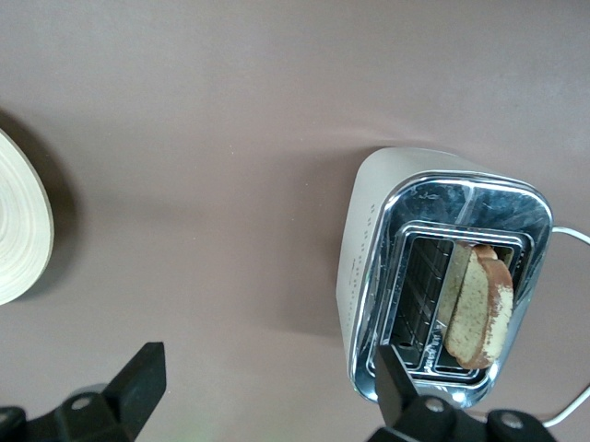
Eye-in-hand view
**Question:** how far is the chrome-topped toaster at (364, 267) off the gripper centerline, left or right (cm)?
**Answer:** Something like 7.4 cm right.

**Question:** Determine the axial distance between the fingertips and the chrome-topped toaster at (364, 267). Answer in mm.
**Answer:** 164 mm or so.

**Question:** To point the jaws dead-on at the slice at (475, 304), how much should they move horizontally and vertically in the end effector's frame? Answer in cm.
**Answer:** Move the gripper 15.9 cm right and 2.3 cm down.

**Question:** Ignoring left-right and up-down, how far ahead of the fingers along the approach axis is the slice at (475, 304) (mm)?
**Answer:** Still 127 mm.

